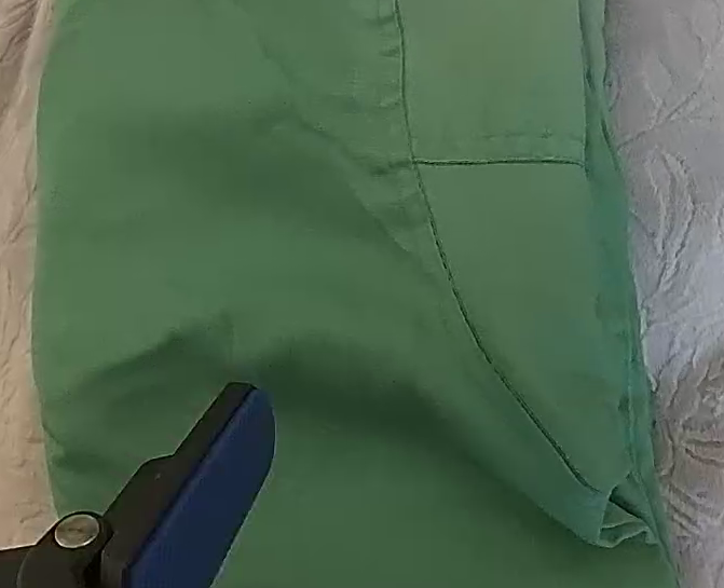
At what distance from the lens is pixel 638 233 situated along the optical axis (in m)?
0.216

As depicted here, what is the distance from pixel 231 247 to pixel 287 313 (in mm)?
37

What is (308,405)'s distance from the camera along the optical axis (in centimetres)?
24.8

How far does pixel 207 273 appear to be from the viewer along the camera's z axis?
266mm

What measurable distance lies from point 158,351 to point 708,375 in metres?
0.208

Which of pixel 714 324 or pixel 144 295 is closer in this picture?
pixel 714 324

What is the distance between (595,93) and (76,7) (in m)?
0.240

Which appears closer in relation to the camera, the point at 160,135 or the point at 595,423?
the point at 595,423

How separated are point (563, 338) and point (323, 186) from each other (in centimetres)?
10.8

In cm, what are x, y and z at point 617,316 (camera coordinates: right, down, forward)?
(8.2, 0.8, 20.5)

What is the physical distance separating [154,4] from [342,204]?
4.89 inches

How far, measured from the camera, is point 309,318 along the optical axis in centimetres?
24.9

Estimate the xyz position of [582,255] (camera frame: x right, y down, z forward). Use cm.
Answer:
(7.1, -1.2, 20.9)

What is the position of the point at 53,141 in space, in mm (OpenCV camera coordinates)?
(-146, -64, 281)

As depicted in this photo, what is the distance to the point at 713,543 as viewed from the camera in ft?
0.634

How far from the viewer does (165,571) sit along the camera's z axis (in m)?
0.084

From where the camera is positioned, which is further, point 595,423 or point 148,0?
point 148,0

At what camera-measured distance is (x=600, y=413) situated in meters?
0.202

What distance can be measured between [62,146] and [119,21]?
0.199 ft

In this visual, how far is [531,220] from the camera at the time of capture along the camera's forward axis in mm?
219

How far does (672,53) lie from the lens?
220mm
